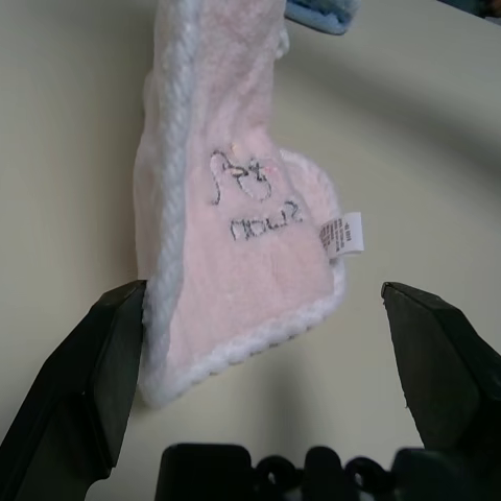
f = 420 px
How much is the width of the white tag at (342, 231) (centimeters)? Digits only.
2.2
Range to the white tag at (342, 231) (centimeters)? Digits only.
21.5
